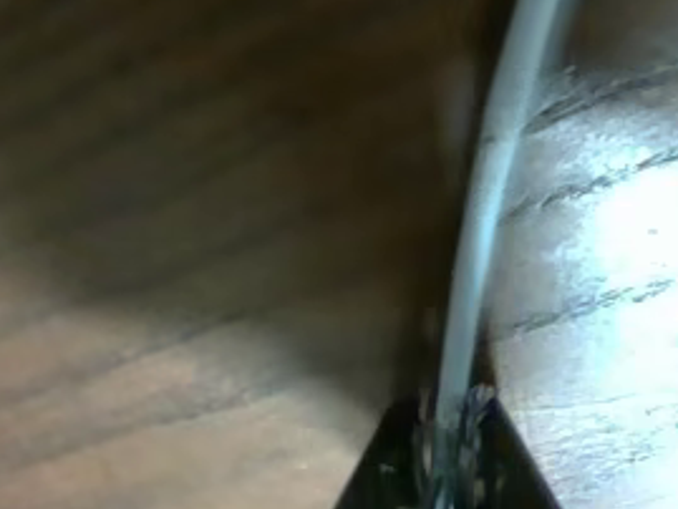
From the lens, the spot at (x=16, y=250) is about 0.09 metres away.
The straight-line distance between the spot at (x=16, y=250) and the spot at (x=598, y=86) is 0.06 metres.
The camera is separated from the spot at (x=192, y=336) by 0.09 metres.
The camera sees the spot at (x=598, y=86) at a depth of 0.07 metres.
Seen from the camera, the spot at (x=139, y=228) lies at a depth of 0.09 metres.
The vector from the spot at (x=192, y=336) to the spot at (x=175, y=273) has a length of 0.01 metres.
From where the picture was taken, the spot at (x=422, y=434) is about 0.09 metres away.
